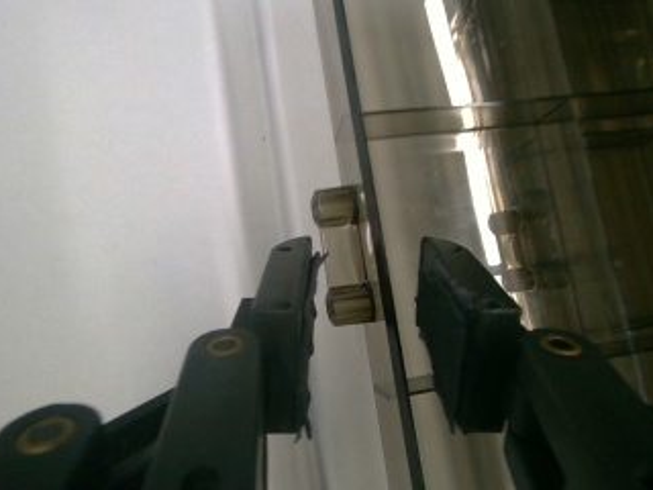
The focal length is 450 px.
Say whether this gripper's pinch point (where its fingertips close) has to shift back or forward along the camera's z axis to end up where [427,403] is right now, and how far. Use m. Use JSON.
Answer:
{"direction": "forward", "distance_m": 0.040}

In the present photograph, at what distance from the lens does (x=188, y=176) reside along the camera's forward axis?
0.153 meters

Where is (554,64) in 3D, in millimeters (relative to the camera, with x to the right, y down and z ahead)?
(75, -60, 145)

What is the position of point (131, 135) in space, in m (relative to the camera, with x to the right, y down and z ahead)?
(-0.067, -0.037, 0.152)

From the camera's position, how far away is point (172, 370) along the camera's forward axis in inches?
5.55

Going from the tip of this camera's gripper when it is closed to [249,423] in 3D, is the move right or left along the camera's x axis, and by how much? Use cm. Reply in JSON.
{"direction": "left", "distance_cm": 1.8}

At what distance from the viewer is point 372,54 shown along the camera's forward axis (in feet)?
0.579

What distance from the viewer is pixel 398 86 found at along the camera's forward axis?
0.579 feet

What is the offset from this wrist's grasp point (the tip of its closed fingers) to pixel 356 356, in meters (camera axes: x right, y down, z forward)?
(0.001, 0.032, 0.041)

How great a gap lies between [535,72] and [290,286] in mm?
126

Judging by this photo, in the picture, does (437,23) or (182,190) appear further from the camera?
(437,23)

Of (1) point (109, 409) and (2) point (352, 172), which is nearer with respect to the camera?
(1) point (109, 409)

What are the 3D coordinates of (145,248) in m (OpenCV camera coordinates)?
(-0.059, 0.001, 0.146)

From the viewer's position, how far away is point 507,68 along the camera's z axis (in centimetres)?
16.6

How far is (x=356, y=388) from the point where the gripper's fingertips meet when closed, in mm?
58

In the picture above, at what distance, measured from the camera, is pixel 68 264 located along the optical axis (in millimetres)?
140

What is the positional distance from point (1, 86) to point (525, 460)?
0.591 ft

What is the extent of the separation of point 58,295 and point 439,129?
0.148 meters

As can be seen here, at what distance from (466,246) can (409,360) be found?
49mm

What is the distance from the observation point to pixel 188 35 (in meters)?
0.163

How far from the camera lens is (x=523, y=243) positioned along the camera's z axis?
166 mm

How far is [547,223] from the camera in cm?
15.4

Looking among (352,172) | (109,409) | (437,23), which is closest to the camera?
(109,409)

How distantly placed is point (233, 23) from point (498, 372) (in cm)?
15.5

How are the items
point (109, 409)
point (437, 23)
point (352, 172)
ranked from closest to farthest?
point (109, 409)
point (352, 172)
point (437, 23)

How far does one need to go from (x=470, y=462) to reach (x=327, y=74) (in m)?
0.150

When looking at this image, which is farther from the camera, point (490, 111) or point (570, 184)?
point (490, 111)
